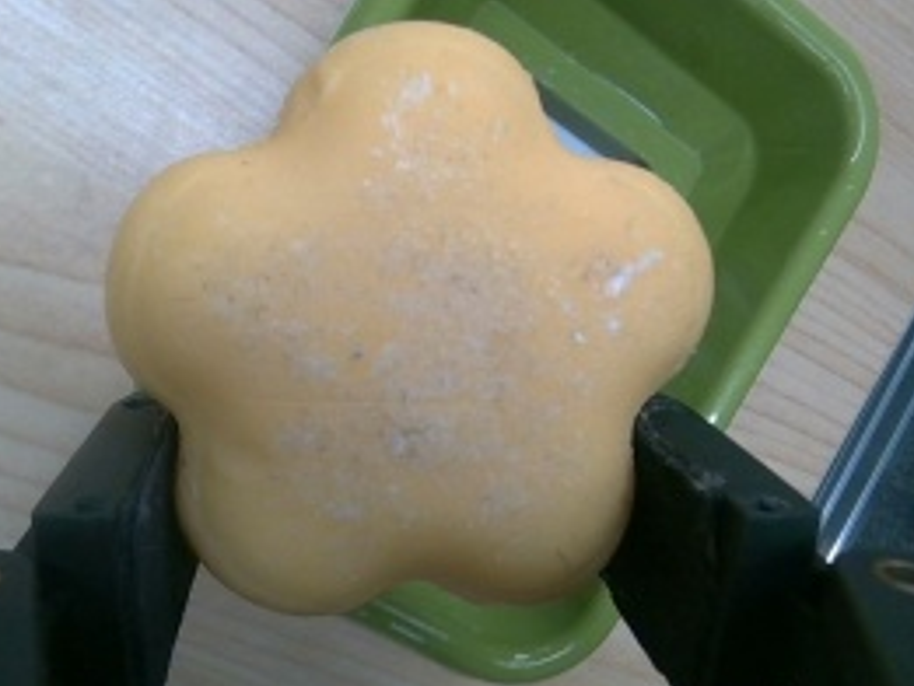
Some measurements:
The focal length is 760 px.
the orange flower-shaped soap aperture needed: 5.8 centimetres
the orange flower-shaped soap/the green dish farther from lens: the green dish
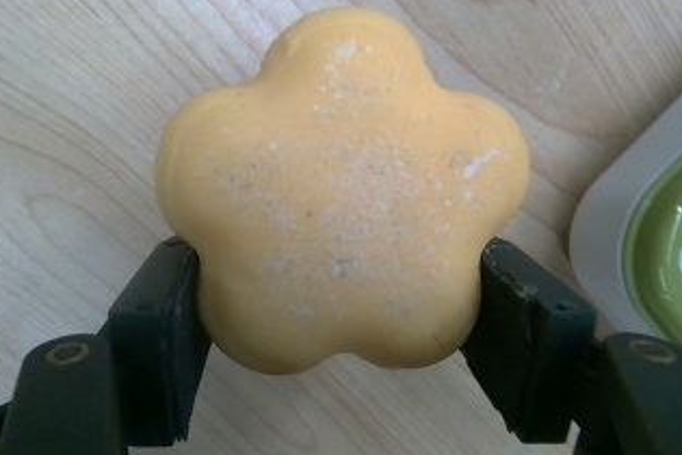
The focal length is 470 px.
the yellow flower-shaped soap bar aperture needed: 6.1 centimetres
